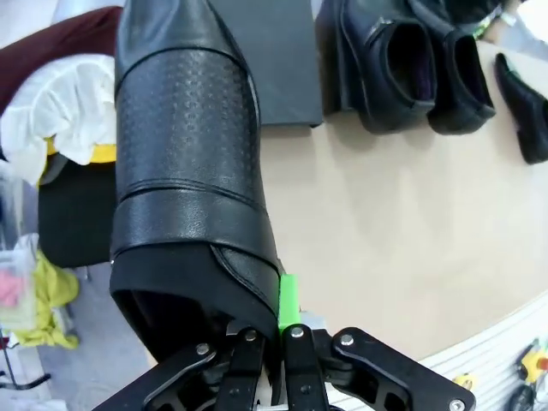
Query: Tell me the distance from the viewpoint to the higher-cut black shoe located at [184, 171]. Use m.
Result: 0.112 m
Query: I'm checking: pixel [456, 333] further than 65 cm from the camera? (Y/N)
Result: N
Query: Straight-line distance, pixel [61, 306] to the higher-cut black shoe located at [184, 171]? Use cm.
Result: 131.0 cm
